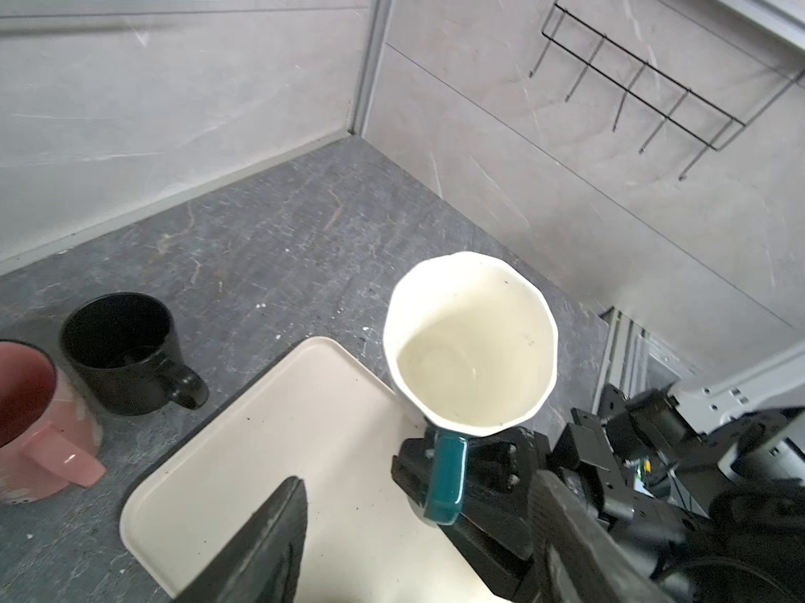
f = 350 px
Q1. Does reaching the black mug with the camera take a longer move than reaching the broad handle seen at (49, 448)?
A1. Yes

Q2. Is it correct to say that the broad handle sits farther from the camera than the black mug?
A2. No

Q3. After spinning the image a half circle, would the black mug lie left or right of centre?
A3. Right

